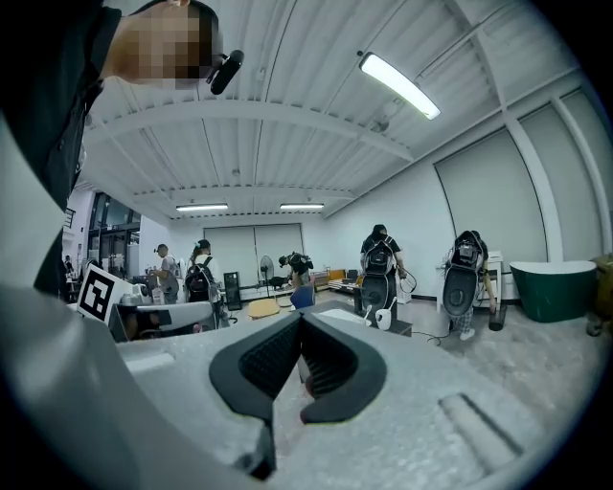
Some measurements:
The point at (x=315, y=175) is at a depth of 291 cm.
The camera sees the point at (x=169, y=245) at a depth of 367 cm.
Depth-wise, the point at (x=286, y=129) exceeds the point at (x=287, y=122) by 31 cm.
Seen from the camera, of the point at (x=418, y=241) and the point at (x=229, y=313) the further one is the point at (x=229, y=313).
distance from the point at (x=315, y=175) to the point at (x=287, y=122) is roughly 163 cm
